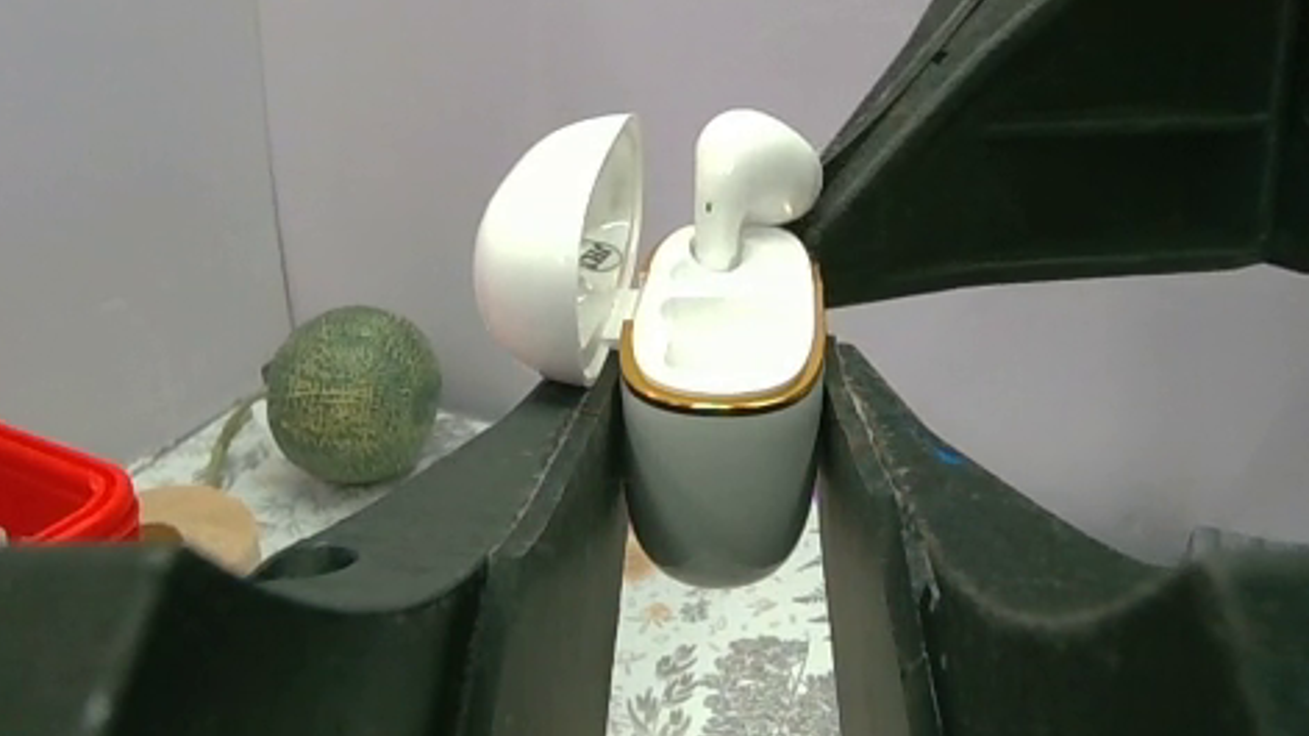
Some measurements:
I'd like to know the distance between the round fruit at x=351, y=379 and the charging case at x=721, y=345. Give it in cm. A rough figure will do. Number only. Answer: 65
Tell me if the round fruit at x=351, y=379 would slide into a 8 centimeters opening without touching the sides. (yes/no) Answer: no
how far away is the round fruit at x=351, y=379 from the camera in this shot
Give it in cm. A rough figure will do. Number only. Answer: 71
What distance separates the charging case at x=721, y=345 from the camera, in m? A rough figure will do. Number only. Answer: 0.12
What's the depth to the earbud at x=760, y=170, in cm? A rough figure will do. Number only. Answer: 15
